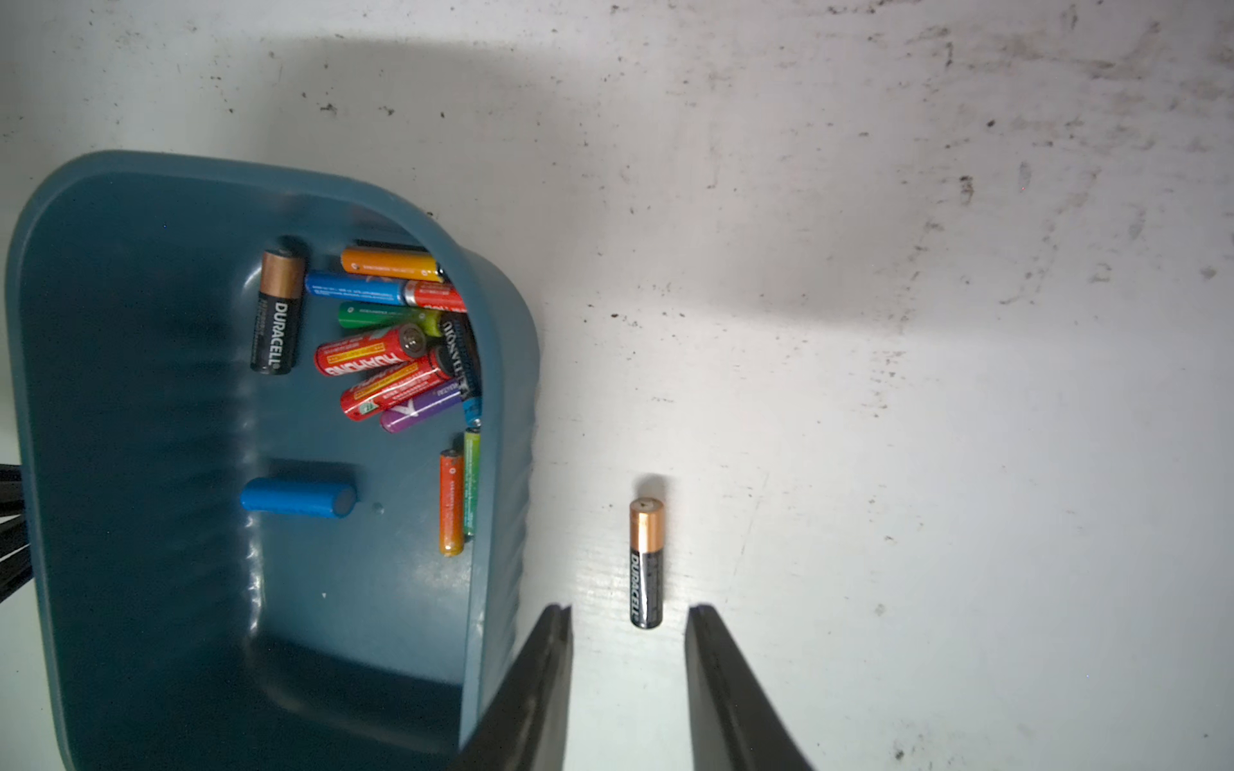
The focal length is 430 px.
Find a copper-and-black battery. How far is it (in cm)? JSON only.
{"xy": [276, 330], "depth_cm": 18.1}
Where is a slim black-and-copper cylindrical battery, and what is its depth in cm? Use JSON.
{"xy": [644, 509], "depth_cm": 16.9}
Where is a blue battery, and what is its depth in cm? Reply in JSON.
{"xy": [314, 499], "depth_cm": 18.6}
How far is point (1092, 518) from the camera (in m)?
0.16
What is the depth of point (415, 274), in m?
0.17
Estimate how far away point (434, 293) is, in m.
0.17
